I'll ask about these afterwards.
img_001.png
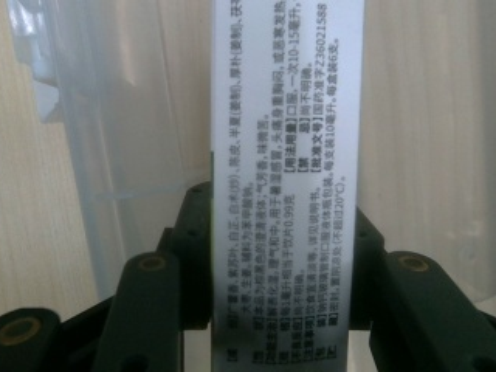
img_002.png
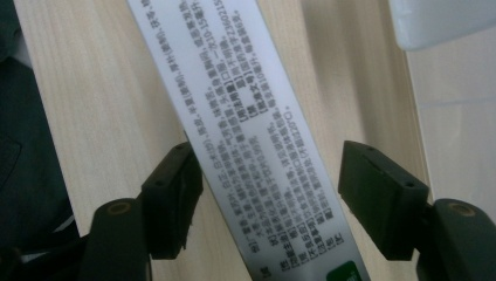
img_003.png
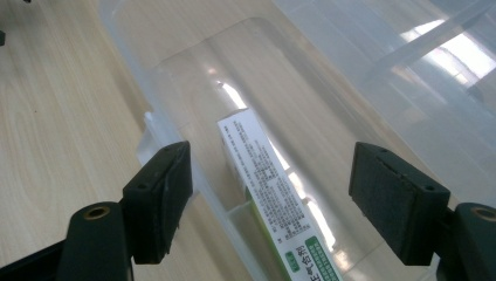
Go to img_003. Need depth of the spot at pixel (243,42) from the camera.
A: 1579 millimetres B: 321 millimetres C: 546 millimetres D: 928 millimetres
B
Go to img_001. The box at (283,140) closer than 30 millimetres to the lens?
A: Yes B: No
B
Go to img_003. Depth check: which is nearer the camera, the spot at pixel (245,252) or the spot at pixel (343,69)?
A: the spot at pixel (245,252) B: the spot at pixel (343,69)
A
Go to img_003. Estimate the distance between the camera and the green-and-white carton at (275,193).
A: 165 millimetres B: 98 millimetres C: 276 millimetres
A
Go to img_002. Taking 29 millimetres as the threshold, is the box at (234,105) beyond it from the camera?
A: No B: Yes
B
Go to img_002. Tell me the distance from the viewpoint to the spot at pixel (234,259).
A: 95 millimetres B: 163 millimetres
B
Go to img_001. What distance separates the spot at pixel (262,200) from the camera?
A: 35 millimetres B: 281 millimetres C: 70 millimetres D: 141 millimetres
C
